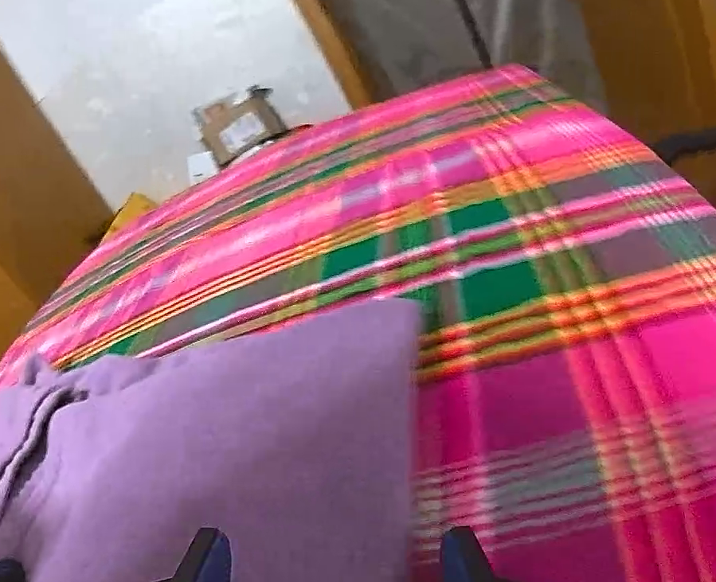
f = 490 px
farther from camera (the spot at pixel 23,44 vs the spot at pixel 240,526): the spot at pixel 23,44
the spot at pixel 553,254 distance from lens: 8.6 inches
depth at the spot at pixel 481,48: 60.7 inches
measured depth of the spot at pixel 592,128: 12.7 inches
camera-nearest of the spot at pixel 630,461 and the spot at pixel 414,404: the spot at pixel 630,461
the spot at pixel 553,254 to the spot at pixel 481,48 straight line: 63.3 inches
